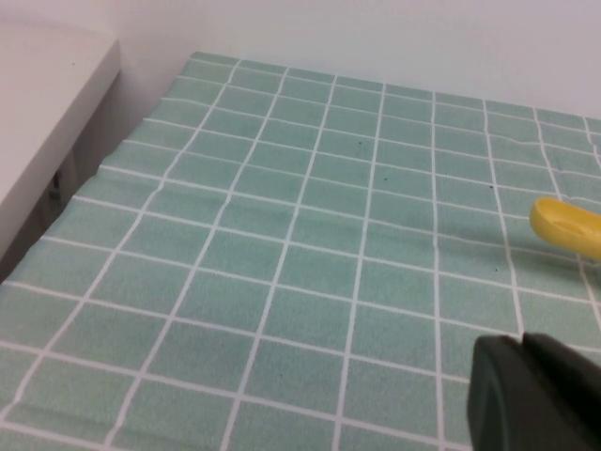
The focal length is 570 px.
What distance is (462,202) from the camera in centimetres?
45.8

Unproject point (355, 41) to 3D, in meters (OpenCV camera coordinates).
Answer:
(0.060, -0.202, 0.598)

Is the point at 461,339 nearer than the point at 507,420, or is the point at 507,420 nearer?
the point at 507,420

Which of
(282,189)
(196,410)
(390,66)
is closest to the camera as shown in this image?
(196,410)

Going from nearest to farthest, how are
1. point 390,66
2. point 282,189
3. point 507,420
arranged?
point 507,420, point 282,189, point 390,66

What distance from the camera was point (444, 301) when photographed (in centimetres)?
36.8

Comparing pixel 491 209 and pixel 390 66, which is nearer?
pixel 491 209

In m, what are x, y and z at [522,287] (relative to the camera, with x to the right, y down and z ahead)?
(0.152, 0.036, 0.385)

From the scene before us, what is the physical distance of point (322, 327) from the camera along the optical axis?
0.339 meters

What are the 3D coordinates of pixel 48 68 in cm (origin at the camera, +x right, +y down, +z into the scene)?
(-24.7, -16.4, 56.7)

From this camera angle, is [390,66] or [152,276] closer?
[152,276]

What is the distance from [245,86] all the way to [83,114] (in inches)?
6.35

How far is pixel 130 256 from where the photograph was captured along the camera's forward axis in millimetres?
372

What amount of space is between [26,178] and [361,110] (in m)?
0.311

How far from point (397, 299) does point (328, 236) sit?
0.073m

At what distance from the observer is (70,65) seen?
22.78 inches

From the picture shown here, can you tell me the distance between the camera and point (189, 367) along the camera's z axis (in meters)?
0.308

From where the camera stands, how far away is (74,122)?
53.4 centimetres

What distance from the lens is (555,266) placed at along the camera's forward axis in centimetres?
40.6

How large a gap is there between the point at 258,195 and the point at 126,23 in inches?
12.32

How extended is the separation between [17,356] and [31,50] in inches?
16.16

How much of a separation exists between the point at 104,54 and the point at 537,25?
1.450 feet

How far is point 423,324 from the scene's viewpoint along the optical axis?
349 mm
